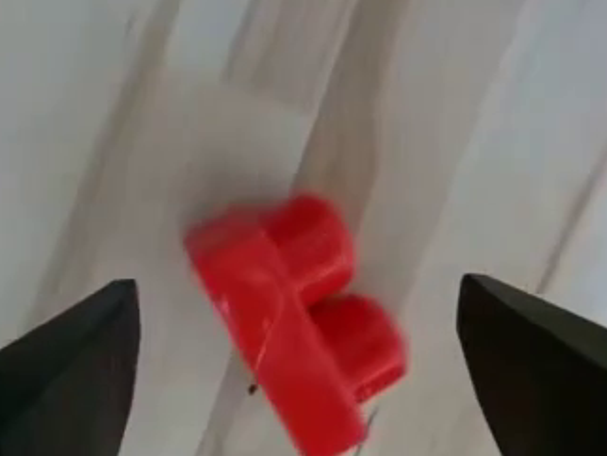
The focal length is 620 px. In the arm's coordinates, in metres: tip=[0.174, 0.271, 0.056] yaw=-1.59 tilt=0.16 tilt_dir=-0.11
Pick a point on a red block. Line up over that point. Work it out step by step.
Red block: pixel (296, 330)
Spot straight below the gripper: (298, 254)
Gap right in the picture ≈ -0.001 m
Gap up in the picture ≈ -0.017 m
Picture right, in the arm's axes = (cos(yaw), sin(yaw)) = (cos(-1.59), sin(-1.59)) = (-0.019, -1.000)
Picture up, in the arm's axes = (-sin(yaw), cos(yaw)) = (1.000, -0.019)
Move = gap right * picture right + gap up * picture up = -0.001 * (-0.019, -1.000) + (-0.017) * (1.000, -0.019) = (-0.017, 0.001) m
New position = tip + move = (0.174, 0.271) + (-0.017, 0.001) = (0.157, 0.272) m
Distance to move = sqrt((-0.017)^2 + 0.001^2) = 0.017 m
Lined up before moving (within 0.02 m)? 0.017 < 0.02, so yes
